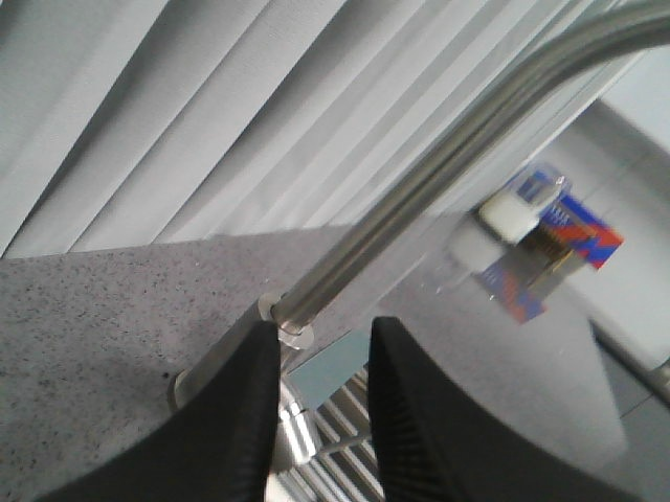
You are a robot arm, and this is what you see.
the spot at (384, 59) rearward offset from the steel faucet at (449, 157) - 21 cm
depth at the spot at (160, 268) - 43 cm
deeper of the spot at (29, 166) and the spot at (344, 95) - the spot at (344, 95)
